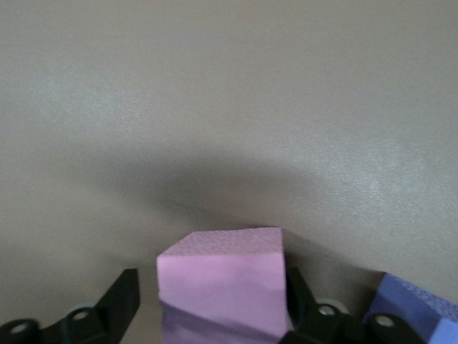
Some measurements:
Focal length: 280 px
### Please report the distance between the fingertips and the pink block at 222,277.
approximately 50 mm

